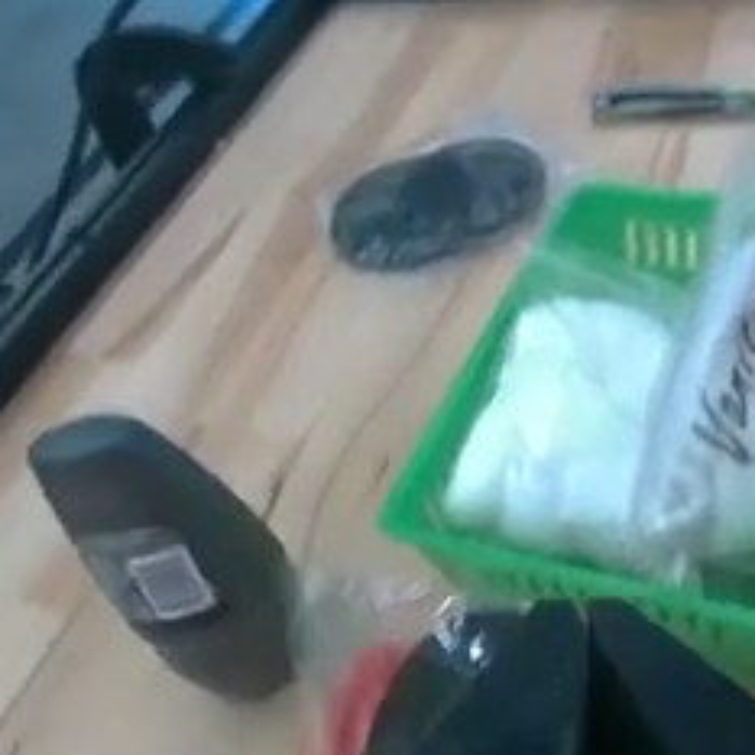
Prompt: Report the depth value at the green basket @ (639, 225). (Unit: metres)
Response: 0.343 m

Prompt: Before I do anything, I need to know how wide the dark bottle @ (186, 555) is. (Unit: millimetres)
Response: 42 mm

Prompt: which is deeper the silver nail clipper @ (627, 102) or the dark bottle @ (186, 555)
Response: the silver nail clipper

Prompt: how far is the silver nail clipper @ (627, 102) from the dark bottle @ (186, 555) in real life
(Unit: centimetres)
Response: 32.2 cm

